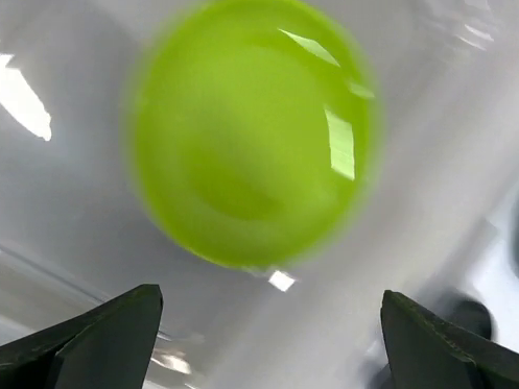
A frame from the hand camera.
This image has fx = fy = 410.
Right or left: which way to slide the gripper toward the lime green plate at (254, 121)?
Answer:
left
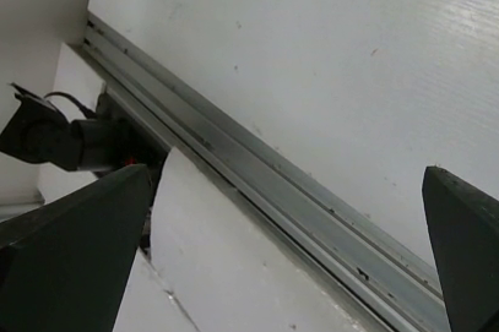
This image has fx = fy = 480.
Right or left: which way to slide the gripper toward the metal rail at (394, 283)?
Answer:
right
